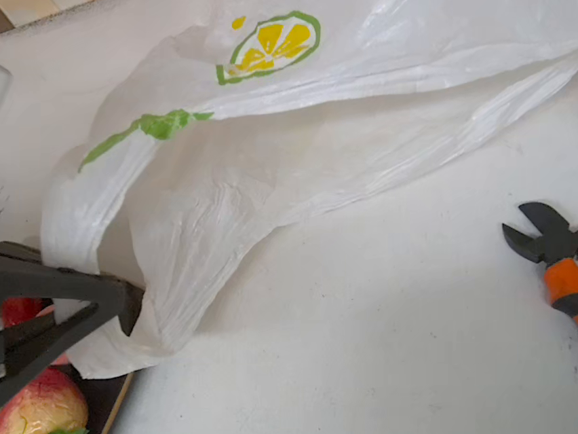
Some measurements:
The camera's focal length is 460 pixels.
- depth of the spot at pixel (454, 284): 26 cm
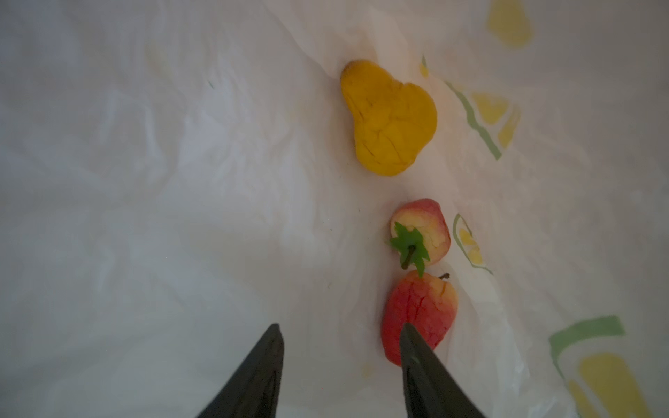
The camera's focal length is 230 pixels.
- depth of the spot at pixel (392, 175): 19 cm
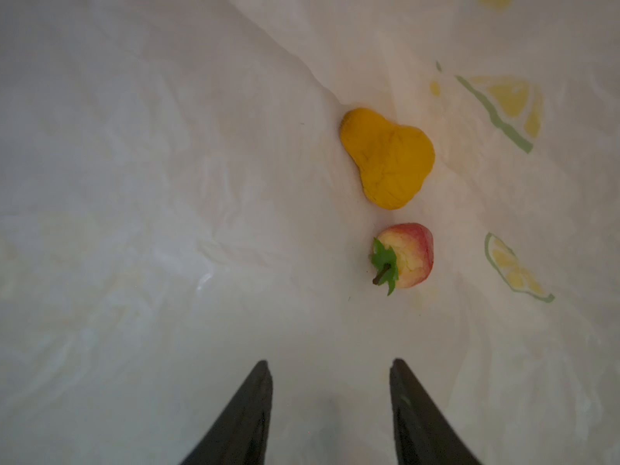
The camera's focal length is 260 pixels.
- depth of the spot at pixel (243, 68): 17 cm
